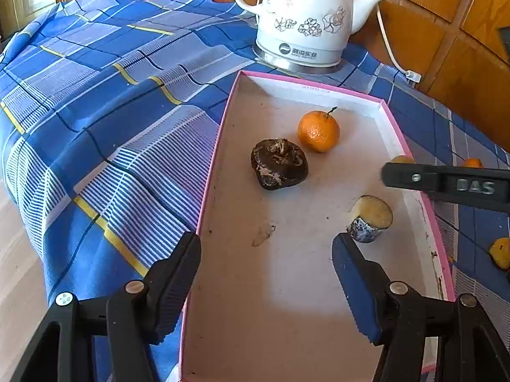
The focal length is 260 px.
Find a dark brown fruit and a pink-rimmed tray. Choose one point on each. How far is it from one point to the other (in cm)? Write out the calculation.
Dark brown fruit: at (278, 161), depth ≈ 20.3 cm
Pink-rimmed tray: at (271, 330), depth ≈ 14.0 cm
Gap across the image ≈ 10.9 cm
Depth gap = 20.3 − 14.0 = 6.3 cm
Straight-line distance = √(gap across the image² + depth gap²) = √(10.9² + 6.3²) = 12.6 cm
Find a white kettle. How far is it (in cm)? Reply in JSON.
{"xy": [308, 12], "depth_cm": 30.5}
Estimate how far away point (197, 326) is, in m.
0.133
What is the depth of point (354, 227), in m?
0.188
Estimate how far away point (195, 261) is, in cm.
10.2
